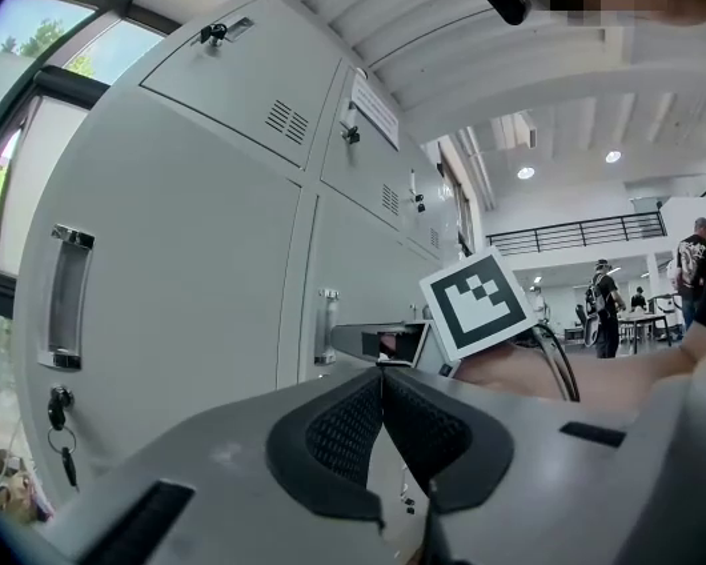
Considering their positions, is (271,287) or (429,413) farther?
(271,287)

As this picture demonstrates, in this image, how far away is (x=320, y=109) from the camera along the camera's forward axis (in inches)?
12.05

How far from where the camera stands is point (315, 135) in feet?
0.982

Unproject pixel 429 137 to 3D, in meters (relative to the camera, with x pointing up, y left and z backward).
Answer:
(1.221, -0.622, -1.376)

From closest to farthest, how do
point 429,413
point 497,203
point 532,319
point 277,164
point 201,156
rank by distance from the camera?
point 429,413 < point 532,319 < point 201,156 < point 277,164 < point 497,203

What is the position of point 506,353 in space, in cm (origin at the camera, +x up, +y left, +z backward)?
(-5.8, -11.7, -12.6)

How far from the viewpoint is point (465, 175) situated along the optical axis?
4.137m

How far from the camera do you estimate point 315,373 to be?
0.899 feet

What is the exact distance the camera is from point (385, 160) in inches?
18.25

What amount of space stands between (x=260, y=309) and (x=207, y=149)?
0.195 m

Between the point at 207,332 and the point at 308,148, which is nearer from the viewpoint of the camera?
the point at 207,332

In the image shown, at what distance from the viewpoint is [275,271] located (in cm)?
24.6

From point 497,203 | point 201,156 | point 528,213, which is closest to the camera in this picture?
point 201,156

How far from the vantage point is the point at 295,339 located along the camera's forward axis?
0.261 metres

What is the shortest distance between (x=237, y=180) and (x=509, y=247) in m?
6.601

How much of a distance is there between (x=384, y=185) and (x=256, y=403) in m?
0.483

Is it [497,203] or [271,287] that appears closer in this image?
[271,287]

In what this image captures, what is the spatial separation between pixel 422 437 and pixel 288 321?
0.707 ft

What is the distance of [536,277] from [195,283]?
6819 mm

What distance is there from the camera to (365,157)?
15.81 inches

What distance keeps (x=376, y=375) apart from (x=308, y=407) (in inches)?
1.64

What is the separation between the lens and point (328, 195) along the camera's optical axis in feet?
1.047

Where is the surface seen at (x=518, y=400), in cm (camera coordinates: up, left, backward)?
(-4.9, -6.4, -5.9)
